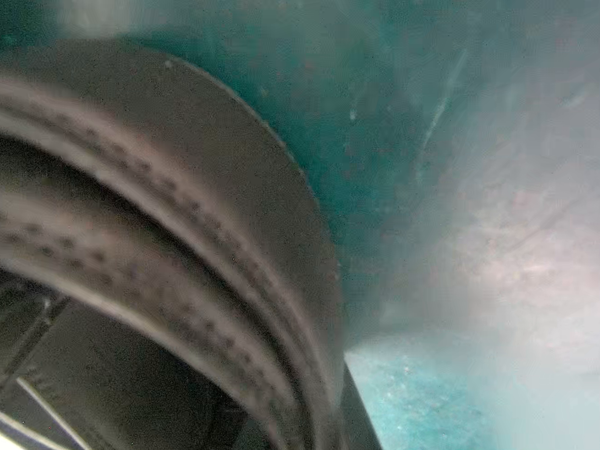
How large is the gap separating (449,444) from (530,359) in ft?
0.196

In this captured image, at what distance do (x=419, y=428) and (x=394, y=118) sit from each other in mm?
124

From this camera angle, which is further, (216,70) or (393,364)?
(393,364)

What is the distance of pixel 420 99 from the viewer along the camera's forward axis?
0.063 m

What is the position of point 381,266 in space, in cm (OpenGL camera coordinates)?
(2.3, -1.1, -8.9)

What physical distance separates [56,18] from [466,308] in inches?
4.96

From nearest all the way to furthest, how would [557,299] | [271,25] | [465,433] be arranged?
1. [271,25]
2. [557,299]
3. [465,433]

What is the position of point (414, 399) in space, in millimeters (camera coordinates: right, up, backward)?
(44, -62, -123)

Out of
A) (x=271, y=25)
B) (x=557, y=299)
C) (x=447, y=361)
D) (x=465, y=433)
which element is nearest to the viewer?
(x=271, y=25)

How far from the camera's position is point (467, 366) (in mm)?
106

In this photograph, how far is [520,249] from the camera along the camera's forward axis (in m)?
0.078

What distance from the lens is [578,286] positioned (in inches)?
3.19

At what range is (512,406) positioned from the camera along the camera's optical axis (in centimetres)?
11.3

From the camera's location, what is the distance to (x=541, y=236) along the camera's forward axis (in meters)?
0.075

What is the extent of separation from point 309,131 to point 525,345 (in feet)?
0.289

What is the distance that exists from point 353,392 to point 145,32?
91mm

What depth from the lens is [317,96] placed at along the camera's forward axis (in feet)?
0.217

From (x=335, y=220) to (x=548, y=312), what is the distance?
63mm

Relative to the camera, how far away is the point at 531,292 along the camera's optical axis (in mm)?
85

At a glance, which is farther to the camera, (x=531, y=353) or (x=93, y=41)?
(x=531, y=353)

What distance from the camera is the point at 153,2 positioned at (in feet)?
0.201

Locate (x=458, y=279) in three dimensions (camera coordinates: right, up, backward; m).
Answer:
(0.043, -0.014, -0.087)

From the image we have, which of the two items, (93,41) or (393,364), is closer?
(93,41)
